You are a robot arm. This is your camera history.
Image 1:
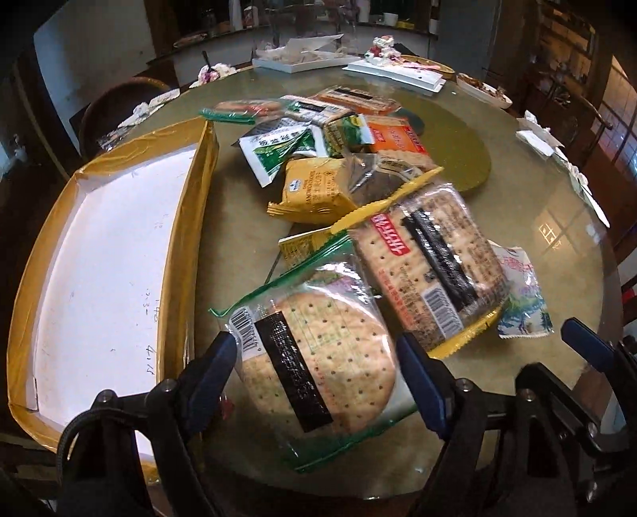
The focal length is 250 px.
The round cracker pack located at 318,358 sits 0.106 m from the camera.
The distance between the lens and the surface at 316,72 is 0.435 m.
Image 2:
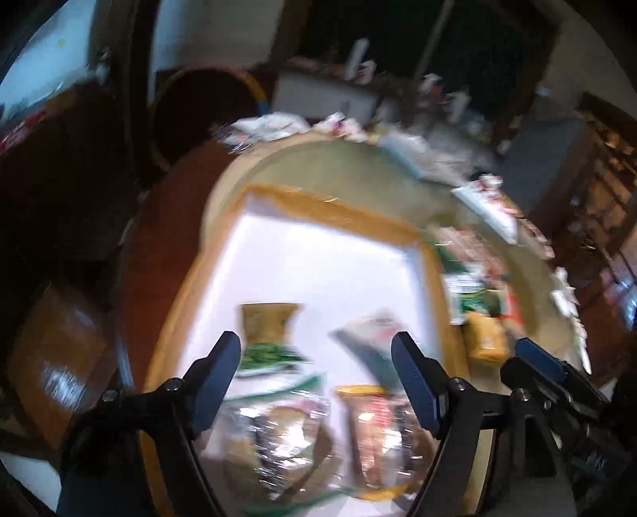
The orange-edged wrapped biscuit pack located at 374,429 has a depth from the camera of 0.146 m.
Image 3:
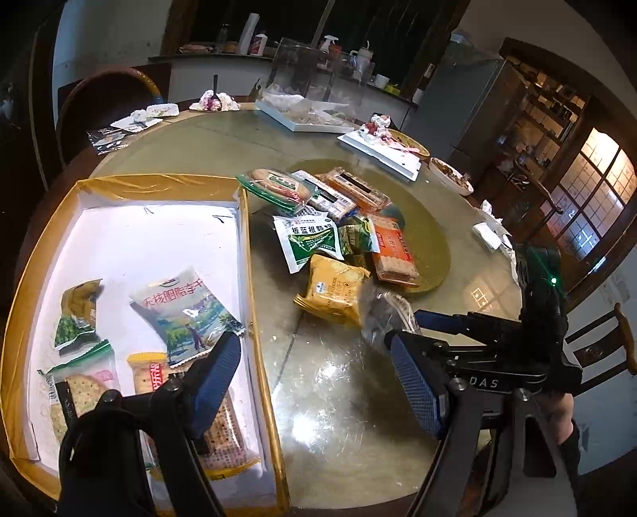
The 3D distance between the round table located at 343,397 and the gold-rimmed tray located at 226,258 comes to 0.182 m.
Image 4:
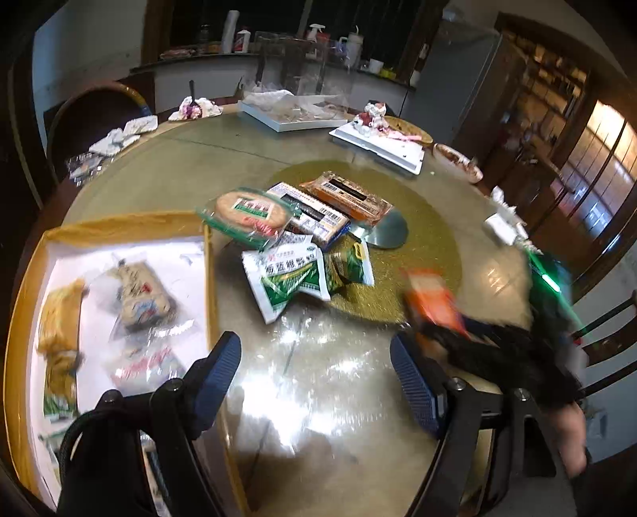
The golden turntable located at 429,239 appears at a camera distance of 0.361 m.
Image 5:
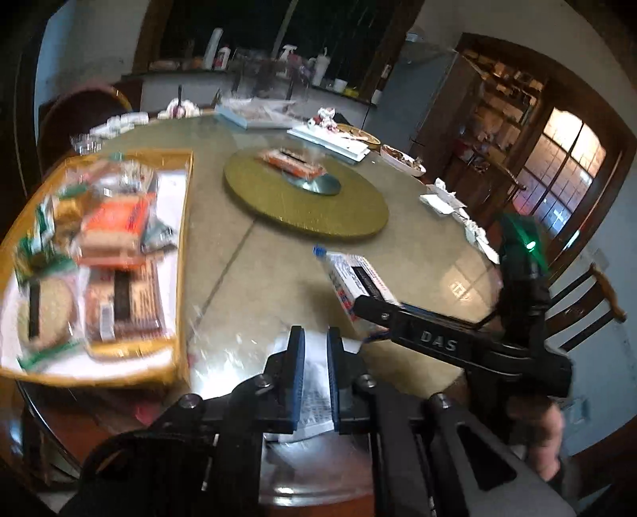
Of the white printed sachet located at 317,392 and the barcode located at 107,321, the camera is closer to the barcode.
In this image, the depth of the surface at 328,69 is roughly 1.386 m.
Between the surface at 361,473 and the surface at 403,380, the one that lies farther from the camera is the surface at 403,380.
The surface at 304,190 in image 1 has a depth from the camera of 0.160 m.
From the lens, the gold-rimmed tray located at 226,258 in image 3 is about 0.235 m away.
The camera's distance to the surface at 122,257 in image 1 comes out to 0.166 m.
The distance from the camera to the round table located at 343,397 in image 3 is 0.220 m.
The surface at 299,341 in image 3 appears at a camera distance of 0.245 m.
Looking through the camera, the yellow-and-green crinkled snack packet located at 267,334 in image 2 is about 0.179 m away.
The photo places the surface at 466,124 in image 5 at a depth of 1.566 m.
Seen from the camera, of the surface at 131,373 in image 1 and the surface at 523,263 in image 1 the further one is the surface at 523,263 in image 1.
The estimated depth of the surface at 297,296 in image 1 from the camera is 0.115 m.
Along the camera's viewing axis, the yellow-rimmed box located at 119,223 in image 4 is 0.191 m out.
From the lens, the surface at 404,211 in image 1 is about 0.127 m away.
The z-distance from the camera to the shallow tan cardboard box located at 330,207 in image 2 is 0.280 m.
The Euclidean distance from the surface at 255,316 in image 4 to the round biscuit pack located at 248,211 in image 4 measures 0.106 m.
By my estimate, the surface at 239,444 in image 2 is 0.120 m from the camera.
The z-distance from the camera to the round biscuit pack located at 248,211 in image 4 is 0.221 m.
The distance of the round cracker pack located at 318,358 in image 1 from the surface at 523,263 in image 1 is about 0.179 m.
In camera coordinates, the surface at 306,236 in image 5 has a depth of 0.362 m.
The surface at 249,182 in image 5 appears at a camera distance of 0.378 m.
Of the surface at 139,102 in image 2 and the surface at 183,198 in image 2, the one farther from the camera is the surface at 139,102 in image 2.
